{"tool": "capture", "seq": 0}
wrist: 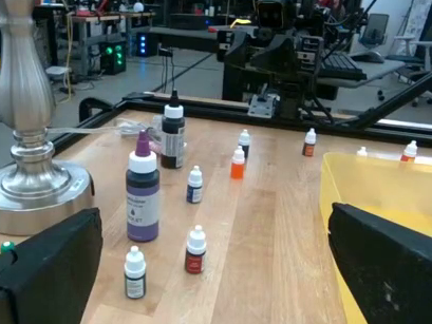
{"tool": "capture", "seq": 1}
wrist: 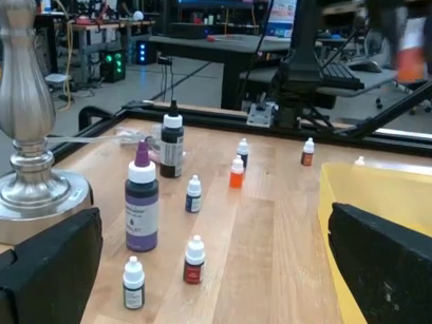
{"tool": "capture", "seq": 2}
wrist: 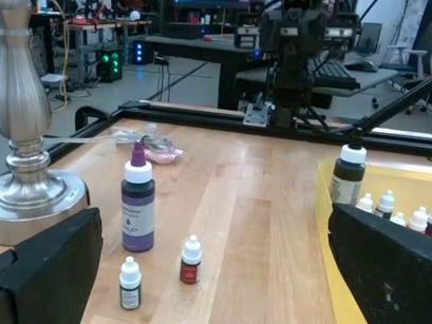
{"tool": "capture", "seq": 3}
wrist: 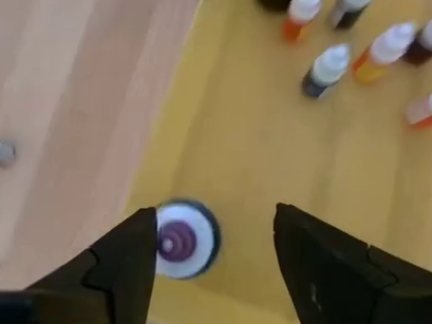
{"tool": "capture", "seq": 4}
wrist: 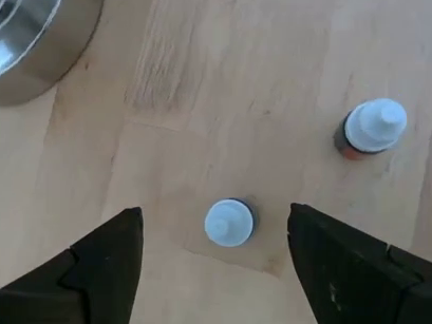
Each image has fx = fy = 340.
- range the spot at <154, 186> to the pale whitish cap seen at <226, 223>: 5.9 cm
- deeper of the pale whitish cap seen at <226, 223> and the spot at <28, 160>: the spot at <28, 160>
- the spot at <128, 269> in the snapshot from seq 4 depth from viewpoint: 8.4 cm
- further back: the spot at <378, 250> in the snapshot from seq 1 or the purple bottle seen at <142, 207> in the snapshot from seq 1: the purple bottle seen at <142, 207> in the snapshot from seq 1
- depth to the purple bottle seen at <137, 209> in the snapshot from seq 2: 33.4 cm
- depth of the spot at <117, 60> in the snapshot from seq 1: 410.4 cm
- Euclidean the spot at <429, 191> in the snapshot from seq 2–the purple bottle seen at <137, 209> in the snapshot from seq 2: 36.0 cm
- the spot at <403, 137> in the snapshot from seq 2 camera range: 75.5 cm
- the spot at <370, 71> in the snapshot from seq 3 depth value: 22.7 cm
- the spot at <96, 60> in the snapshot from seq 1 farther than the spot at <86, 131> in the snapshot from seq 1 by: 343.3 cm
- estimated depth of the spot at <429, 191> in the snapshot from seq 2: 45.1 cm
